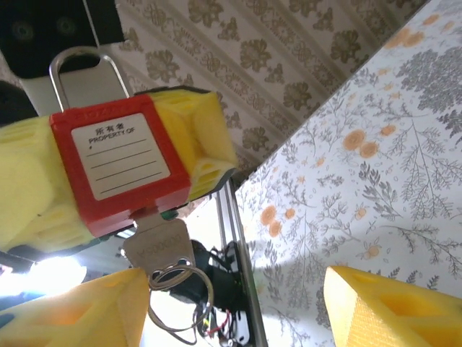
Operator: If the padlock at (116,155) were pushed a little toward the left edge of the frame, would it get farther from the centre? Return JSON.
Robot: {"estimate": "yes"}
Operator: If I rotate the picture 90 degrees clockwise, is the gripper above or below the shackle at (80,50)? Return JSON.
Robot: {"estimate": "below"}
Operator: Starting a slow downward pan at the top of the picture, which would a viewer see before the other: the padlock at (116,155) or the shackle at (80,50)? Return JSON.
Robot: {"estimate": "the shackle"}
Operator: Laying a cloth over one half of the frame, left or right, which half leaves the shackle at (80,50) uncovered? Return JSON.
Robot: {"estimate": "right"}
